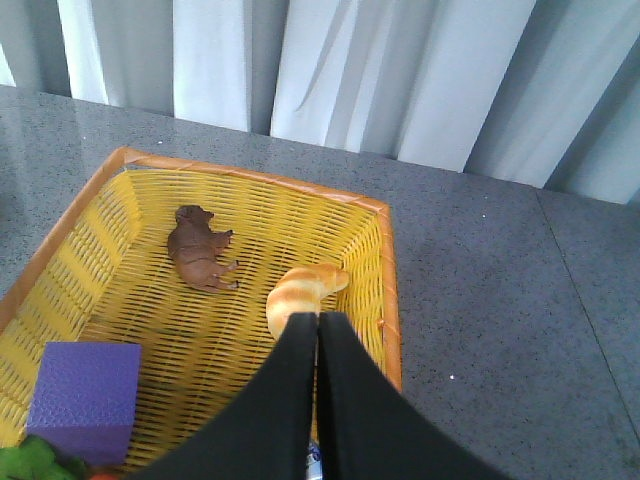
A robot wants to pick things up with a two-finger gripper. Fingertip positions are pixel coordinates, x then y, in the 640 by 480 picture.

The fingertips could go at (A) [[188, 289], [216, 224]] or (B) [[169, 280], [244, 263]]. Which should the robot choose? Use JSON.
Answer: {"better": "B", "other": "blocked"}

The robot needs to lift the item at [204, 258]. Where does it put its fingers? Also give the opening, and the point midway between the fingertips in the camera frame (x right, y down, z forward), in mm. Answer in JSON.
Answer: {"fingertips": [[159, 253], [240, 250]], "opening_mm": 78, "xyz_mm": [-115, 23, 490]}

